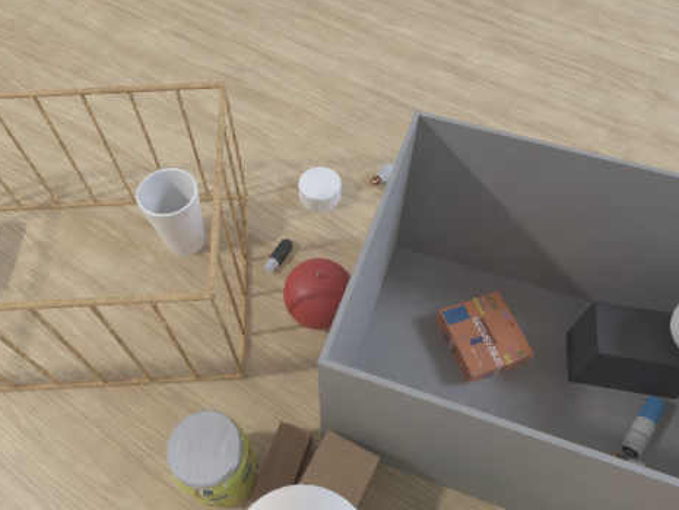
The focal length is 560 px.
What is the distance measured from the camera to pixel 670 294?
0.60 meters

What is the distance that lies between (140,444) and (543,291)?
0.48 meters

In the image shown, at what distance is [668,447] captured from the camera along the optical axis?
570mm

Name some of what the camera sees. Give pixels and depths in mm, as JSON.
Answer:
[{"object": "block", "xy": [282, 461], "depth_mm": 520}, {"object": "cup", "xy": [168, 199], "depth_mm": 666}, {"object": "box", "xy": [342, 468], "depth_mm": 488}]

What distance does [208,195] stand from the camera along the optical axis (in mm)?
721

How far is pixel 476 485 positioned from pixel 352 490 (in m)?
0.12

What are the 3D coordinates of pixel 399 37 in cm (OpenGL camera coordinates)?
(9.7, 35.4, -91.4)

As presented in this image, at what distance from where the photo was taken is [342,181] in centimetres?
75.2

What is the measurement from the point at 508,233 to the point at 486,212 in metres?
0.04

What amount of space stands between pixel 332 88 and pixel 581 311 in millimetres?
475

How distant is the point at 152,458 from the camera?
55.7 centimetres

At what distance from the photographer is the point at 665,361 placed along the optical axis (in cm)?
53.4

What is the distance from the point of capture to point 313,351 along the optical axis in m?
0.62

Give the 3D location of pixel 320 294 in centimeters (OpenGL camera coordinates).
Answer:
(-2.0, -4.1, -58.1)

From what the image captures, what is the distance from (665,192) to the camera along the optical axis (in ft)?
1.62
